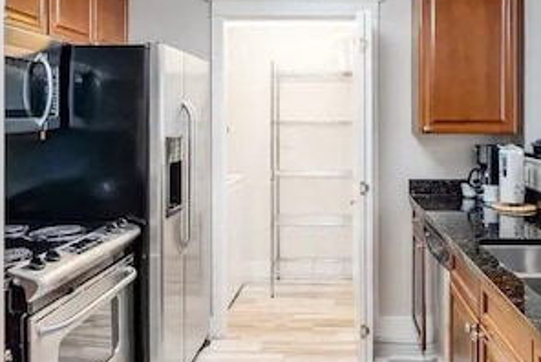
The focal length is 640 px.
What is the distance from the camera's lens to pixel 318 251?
532cm

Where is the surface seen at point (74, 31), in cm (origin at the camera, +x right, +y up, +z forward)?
(-96, 74, 317)

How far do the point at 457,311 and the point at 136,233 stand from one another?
137cm

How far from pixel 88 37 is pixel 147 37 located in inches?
24.1

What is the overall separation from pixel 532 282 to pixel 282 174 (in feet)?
10.8

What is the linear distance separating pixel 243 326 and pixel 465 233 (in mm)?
2083

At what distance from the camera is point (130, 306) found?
288 cm

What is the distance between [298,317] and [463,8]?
2313 mm

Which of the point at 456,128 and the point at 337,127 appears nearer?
the point at 456,128

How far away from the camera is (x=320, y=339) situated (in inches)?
157

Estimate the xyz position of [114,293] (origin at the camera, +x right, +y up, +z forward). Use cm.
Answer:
(-59, -42, 257)

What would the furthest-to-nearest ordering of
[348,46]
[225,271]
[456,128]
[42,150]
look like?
[348,46], [225,271], [456,128], [42,150]

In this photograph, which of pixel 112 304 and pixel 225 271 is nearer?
pixel 112 304

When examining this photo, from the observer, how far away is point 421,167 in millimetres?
3792

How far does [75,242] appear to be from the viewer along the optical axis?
2.43 meters

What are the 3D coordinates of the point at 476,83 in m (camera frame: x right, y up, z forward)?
(1.13, 0.54, 3.38)

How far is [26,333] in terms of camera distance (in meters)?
1.92

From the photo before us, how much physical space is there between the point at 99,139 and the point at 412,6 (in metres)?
1.99

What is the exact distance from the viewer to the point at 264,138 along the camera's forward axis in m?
5.27

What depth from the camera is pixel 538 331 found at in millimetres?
1395

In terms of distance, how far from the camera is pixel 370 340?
356cm

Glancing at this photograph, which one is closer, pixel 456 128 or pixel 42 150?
pixel 42 150

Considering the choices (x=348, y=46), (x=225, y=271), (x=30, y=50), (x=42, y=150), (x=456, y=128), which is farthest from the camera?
(x=348, y=46)
